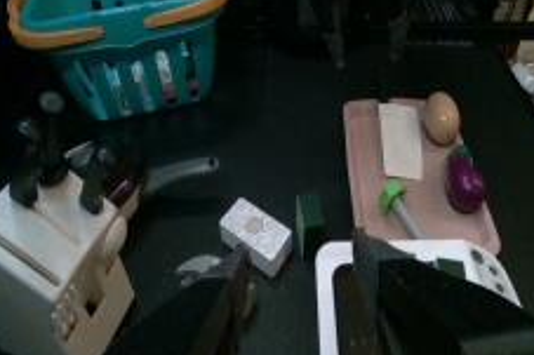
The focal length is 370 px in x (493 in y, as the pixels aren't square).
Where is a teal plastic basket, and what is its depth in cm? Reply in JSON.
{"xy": [130, 31], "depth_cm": 42.9}
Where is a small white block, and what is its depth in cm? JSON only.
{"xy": [267, 240], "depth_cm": 35.6}
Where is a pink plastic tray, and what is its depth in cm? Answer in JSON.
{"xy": [426, 201], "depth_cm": 40.7}
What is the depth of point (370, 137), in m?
0.471
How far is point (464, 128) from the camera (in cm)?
48.2
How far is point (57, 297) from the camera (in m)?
0.236
